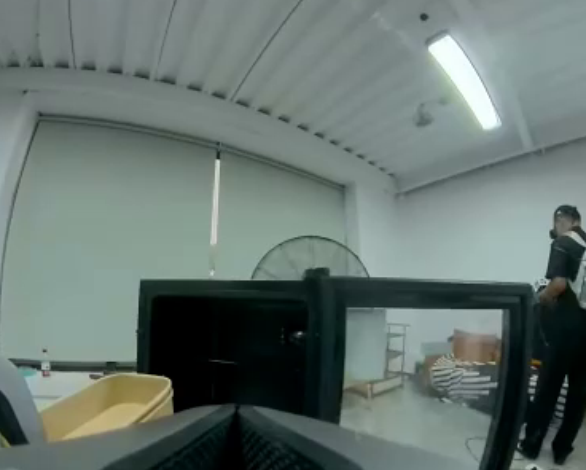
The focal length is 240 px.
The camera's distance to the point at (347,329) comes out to thirty-four centimetres.
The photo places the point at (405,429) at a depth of thirty centimetres.
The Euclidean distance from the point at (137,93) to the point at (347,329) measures two hundred thirty-eight centimetres.
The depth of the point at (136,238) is one hundred seventy centimetres.
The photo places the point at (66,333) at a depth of one hundred seventeen centimetres.
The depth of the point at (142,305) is forty-one centimetres.
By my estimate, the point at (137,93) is one hundred seventy-one centimetres from the camera.
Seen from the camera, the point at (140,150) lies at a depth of one hundred eighty-nine centimetres.
